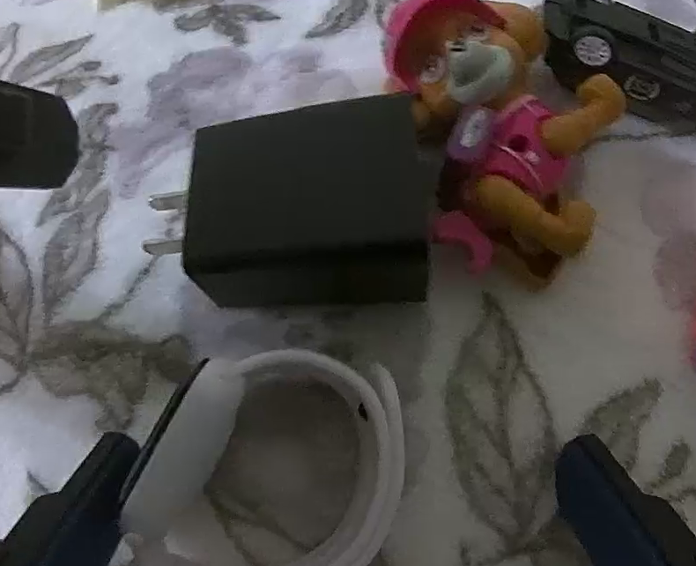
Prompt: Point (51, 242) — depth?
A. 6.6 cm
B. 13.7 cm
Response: B

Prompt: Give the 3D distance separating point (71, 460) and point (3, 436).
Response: 2.3 cm

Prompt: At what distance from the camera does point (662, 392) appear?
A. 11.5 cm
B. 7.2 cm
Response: A

